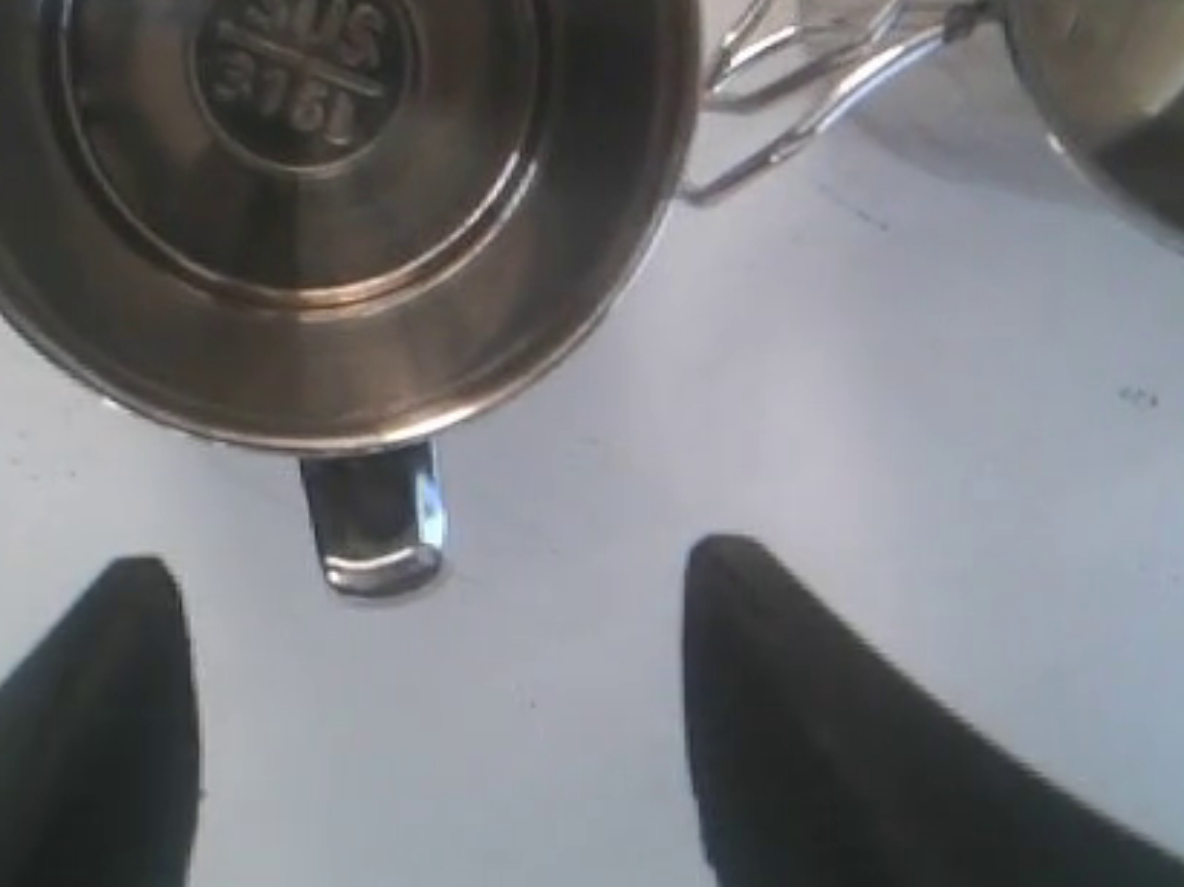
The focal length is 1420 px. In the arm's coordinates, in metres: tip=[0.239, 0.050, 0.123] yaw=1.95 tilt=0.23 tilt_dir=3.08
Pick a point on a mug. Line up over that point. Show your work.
Mug: pixel (298, 59)
Going straight down, the gripper lands at: (370, 599)
Offset right in the image: about -0.006 m
Offset up in the image: about 0.064 m
Image right, in the arm's axes = (cos(yaw), sin(yaw)) = (cos(1.95), sin(1.95)) = (-0.370, 0.929)
Image up, in the arm's axes = (-sin(yaw), cos(yaw)) = (-0.929, -0.370)
Move = offset right * image right + offset up * image up = -0.006 * (-0.370, 0.929) + 0.064 * (-0.929, -0.370) = (-0.057, -0.029) m
Goal = tip + move = (0.239, 0.050) + (-0.057, -0.029) = (0.182, 0.021) m
Distance to move = sqrt((-0.057)^2 + (-0.029)^2) = 0.064 m
Lined up before moving (within 0.02 m)? 0.064 >= 0.02, so no
